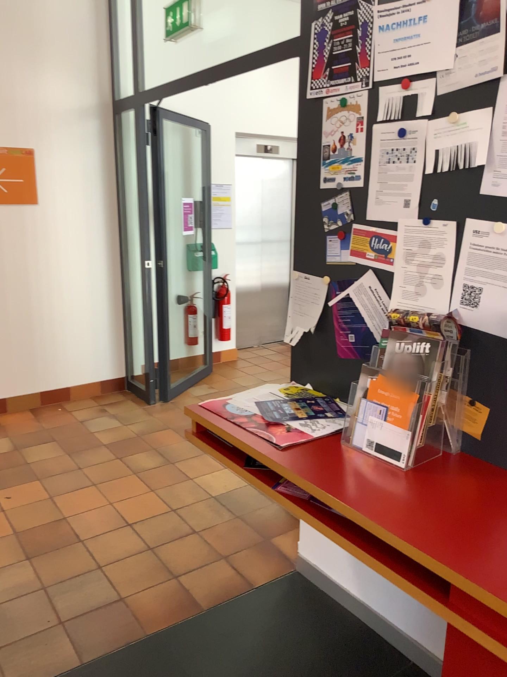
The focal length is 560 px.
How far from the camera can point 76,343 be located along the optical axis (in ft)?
15.3

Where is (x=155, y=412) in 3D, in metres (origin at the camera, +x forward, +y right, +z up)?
(4.45, -0.77, -0.64)

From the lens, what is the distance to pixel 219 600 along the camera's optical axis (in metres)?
2.32

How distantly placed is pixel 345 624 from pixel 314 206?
5.26 feet

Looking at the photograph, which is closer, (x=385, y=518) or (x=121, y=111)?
(x=385, y=518)

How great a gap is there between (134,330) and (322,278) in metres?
3.09

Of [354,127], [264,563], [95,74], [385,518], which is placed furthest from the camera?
[95,74]

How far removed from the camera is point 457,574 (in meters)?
1.13

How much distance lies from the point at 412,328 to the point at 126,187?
350cm

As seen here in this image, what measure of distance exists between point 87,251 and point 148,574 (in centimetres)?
284

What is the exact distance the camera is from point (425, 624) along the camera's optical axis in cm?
203

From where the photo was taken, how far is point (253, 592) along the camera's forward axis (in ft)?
7.76

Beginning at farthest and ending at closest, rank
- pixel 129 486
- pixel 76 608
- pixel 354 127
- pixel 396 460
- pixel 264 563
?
pixel 129 486 > pixel 264 563 > pixel 76 608 > pixel 354 127 > pixel 396 460

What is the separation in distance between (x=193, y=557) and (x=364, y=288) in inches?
60.1

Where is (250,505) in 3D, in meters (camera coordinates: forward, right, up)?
(3.07, -0.01, -0.95)

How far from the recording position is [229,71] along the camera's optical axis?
9.75 feet

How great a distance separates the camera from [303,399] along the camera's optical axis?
207 centimetres

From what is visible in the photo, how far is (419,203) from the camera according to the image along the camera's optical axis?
170 cm

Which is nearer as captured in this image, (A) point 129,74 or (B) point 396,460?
(B) point 396,460

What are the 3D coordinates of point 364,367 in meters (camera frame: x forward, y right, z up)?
(1.87, 0.37, -0.12)

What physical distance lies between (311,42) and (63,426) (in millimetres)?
3172

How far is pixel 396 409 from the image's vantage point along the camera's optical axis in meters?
1.62
